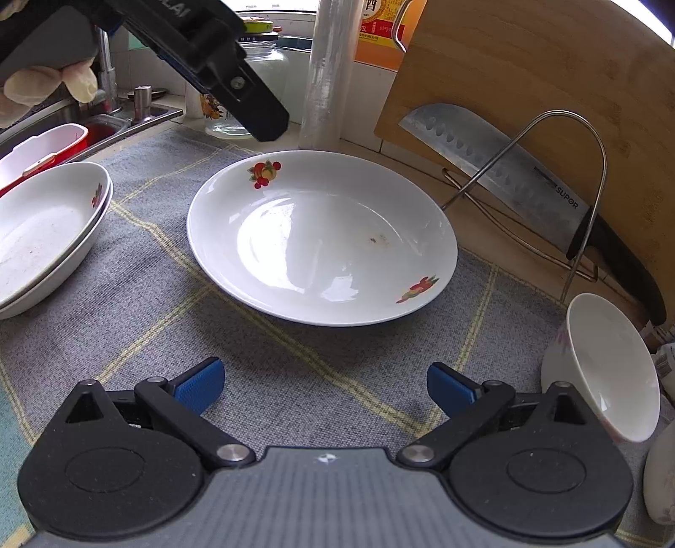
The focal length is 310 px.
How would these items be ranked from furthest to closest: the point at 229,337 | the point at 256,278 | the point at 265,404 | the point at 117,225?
the point at 117,225 > the point at 256,278 > the point at 229,337 > the point at 265,404

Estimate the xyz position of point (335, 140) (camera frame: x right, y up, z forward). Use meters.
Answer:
(0.011, 0.169, 0.328)

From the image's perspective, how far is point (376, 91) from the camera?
308mm

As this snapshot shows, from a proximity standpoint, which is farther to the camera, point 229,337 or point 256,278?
point 256,278

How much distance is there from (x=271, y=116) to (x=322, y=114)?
21.7cm

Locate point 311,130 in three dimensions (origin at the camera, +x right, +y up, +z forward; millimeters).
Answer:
(-16, 177, 317)

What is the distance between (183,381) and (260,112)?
108mm

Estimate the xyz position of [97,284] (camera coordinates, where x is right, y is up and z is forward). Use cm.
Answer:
(-15.2, 0.3, 16.9)

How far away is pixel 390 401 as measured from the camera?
15.7cm

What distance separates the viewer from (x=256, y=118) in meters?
0.114

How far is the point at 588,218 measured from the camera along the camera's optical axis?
0.177 m

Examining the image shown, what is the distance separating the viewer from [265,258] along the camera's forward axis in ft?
0.679

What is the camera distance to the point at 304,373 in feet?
0.529

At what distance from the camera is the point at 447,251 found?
0.199 m

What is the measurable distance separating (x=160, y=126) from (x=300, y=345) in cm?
39.8

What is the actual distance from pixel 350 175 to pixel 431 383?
194 mm

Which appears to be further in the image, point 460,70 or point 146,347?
point 460,70

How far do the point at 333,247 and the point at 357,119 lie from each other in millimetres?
220

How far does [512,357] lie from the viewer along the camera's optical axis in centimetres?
18.3

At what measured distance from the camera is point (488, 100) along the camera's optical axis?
0.196m

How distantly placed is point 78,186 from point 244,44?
9.05 inches

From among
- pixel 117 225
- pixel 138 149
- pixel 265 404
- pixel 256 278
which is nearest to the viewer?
pixel 265 404

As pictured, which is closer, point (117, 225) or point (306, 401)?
point (306, 401)
